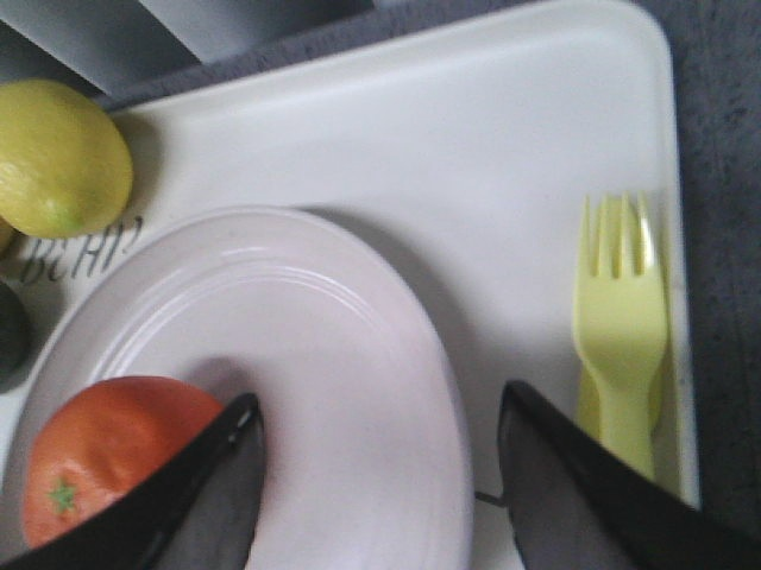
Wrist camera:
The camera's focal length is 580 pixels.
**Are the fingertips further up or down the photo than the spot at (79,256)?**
Down

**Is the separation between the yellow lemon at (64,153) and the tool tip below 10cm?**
No

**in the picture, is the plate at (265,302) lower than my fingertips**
No

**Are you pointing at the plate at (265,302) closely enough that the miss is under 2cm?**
No

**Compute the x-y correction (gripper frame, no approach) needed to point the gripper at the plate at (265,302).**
4.7cm left, 2.1cm down

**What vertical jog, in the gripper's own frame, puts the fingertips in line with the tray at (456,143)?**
4.0cm up

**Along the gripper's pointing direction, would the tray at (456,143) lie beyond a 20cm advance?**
No

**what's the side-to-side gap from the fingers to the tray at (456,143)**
2.5cm right

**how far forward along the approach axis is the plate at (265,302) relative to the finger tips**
11.3cm

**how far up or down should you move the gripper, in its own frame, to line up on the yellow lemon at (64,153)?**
3.1cm up

